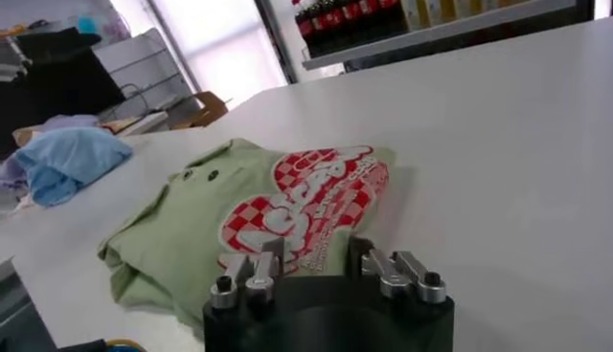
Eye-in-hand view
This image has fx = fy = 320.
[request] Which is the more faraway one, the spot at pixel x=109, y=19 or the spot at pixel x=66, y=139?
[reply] spot at pixel x=109, y=19
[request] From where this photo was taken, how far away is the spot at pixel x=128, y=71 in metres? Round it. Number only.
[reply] 2.8
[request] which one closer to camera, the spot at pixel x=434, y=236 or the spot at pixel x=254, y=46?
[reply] spot at pixel x=434, y=236
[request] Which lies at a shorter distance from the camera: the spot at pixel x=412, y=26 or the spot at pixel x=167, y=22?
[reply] spot at pixel x=412, y=26
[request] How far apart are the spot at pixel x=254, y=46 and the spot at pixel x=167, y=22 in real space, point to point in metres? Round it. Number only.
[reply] 0.9
